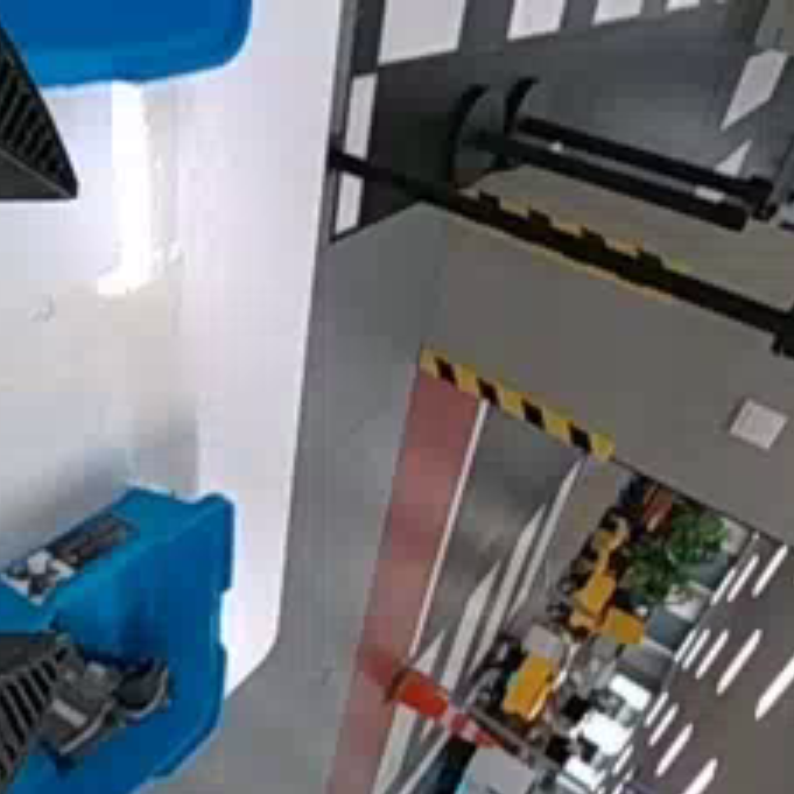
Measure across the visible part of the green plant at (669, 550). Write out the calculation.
Real span: about 84.4 cm
Edges: (651, 532), (695, 576)
Apparent span = sqrt((695 - 651)^2 + (576 - 532)^2) = 62 px
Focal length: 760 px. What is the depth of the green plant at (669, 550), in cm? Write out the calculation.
Depth = focal length * real span / apparent span = 760 * 84.4 / 62 = 1034.6 cm
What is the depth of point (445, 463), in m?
3.834
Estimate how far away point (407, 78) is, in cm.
203.2
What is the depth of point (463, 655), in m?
6.537
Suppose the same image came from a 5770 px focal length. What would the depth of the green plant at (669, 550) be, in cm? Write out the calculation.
Depth = focal length * real span / apparent span = 5770 * 84.4 / 62 = 7854.6 cm
